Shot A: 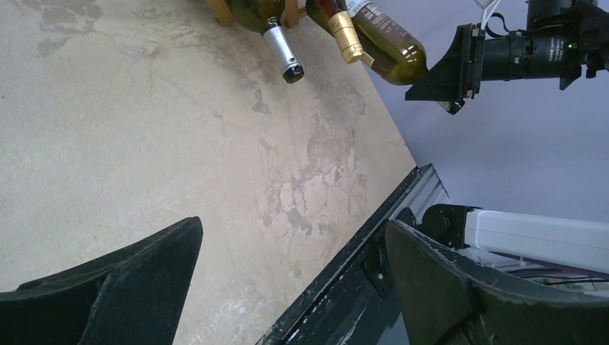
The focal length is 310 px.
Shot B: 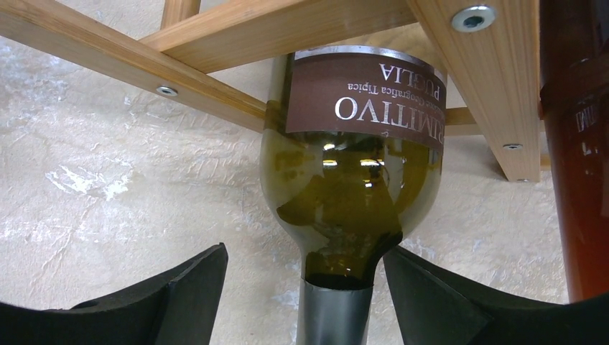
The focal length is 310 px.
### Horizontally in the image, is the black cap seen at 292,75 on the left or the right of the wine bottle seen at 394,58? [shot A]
left

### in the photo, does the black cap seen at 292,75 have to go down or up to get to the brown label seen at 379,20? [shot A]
up

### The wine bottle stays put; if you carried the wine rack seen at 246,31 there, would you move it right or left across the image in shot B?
right

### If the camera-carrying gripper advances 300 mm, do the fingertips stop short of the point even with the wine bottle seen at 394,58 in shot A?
yes

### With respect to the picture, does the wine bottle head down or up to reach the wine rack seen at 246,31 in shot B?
up

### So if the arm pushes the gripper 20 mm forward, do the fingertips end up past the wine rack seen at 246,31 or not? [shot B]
yes

